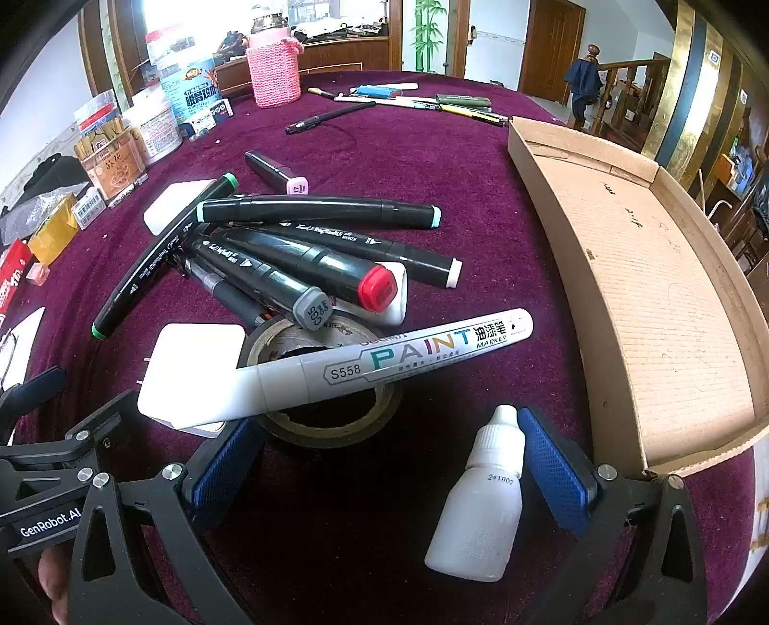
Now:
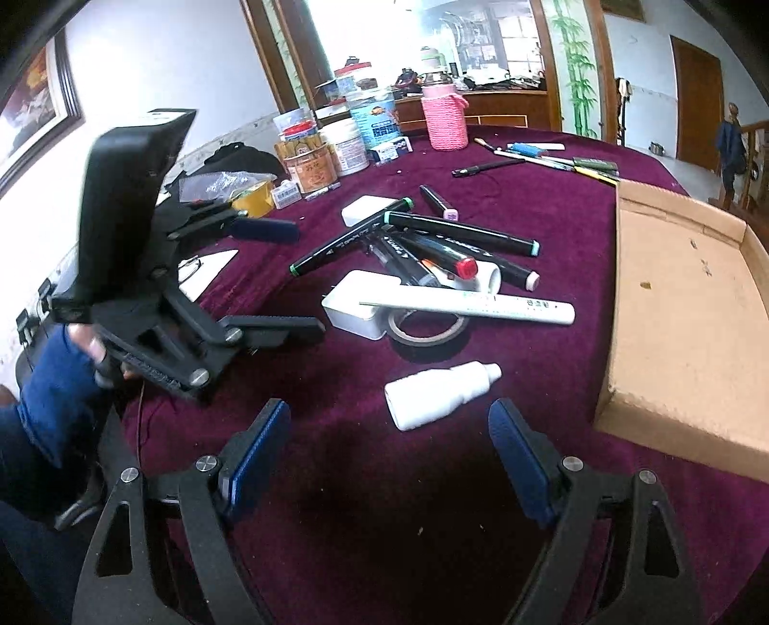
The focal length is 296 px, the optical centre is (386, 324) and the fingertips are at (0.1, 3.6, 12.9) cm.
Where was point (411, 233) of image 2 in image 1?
[240, 229]
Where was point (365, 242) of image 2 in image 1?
[178, 257]
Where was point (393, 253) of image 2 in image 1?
[223, 266]
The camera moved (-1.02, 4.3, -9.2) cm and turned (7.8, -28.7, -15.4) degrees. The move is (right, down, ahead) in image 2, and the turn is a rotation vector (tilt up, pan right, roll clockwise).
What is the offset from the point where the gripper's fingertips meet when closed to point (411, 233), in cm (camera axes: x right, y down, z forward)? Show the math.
Same point in image 1: (240, 229)
Lens distortion: too large to triangulate
Depth by eye ≈ 26.2 cm
Right of the camera ≈ 2.3 cm
Down from the camera ≈ -8.4 cm
From the fingertips = (right, down, depth) − fingertips = (2.3, -8.4, 26.2) − (0.1, 3.6, 12.9) = (2.2, -12.0, 13.3) cm
Is that point where the fingertips would close? no
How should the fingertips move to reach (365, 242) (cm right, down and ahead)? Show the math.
Same point in image 1: (178, 257)
Lens distortion: too large to triangulate
Depth by eye ≈ 29.2 cm
Right of the camera ≈ -2.2 cm
Down from the camera ≈ -8.4 cm
From the fingertips = (right, down, depth) − fingertips = (-2.2, -8.4, 29.2) − (0.1, 3.6, 12.9) = (-2.3, -12.0, 16.3) cm
Is that point where the fingertips would close? no
